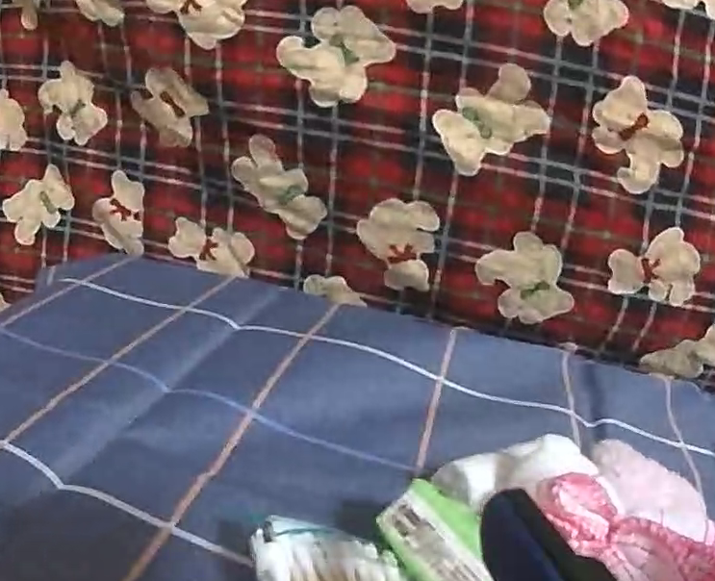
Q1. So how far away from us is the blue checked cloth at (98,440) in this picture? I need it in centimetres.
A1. ~24.8 centimetres

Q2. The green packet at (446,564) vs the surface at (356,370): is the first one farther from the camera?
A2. no

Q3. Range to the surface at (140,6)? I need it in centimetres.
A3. ~37.6 centimetres

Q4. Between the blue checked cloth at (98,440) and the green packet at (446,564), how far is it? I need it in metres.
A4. ~0.167 metres

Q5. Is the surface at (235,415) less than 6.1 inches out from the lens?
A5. no

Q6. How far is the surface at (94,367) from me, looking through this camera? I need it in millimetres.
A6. ~302 millimetres

